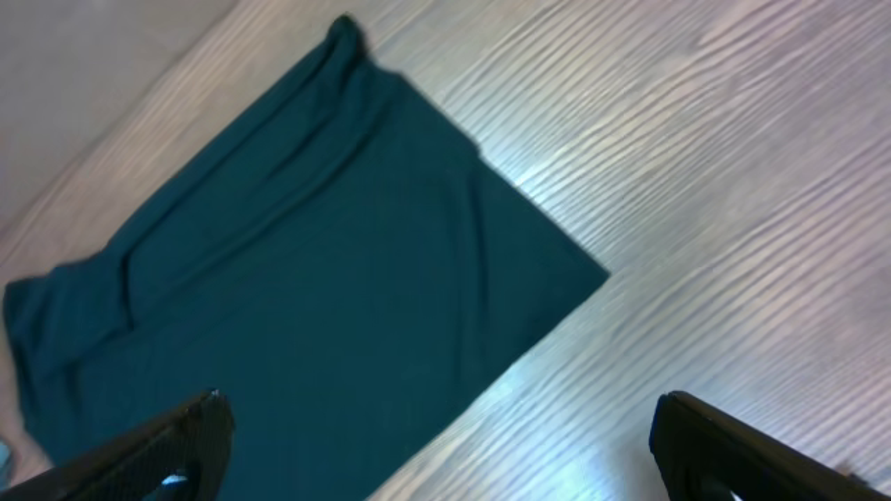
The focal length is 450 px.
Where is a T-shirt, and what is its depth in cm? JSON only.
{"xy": [332, 279], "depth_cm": 47.8}
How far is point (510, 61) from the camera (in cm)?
44.8
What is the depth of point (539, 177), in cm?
43.6
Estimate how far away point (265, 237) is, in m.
0.497
